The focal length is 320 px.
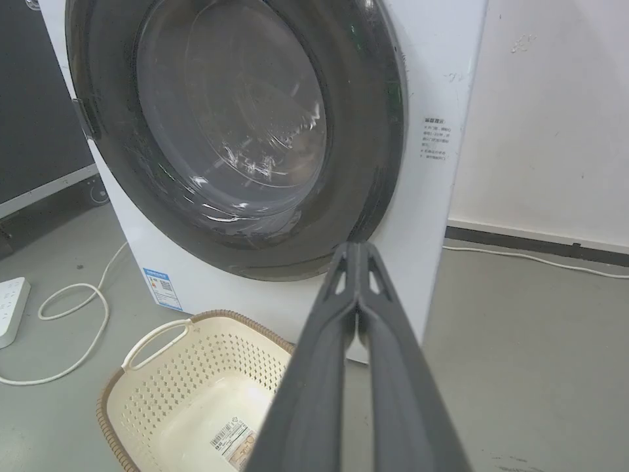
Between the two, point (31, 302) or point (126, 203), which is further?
point (31, 302)

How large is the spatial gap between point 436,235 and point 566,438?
17.66 inches

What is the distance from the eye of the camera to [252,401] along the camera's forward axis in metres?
0.604

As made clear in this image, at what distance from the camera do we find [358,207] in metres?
0.378

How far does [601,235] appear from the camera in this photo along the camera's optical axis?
31.43 inches

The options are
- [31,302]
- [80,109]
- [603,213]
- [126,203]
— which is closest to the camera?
[80,109]

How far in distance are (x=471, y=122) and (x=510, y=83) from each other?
4.90 inches

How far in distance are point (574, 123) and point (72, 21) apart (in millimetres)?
985

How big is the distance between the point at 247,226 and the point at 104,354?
492 millimetres

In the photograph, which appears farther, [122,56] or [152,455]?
[152,455]

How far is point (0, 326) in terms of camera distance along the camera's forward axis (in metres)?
0.781

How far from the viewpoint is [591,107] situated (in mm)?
672

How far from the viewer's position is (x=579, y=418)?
0.512m

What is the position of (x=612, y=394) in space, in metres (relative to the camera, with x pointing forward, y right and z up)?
(0.535, 0.565, -0.305)

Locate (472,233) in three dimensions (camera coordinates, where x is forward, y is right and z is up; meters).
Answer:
(0.943, 0.486, 0.007)

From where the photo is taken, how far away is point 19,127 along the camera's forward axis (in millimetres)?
999

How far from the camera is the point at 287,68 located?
0.406 meters

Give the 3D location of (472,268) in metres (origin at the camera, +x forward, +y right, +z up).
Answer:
(0.873, 0.450, -0.093)

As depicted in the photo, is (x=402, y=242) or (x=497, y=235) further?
(x=497, y=235)

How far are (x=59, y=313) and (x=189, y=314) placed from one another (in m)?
0.341

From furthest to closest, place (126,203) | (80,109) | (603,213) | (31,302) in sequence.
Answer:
1. (31,302)
2. (603,213)
3. (126,203)
4. (80,109)

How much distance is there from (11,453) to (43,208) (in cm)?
100.3

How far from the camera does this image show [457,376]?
2.004 ft
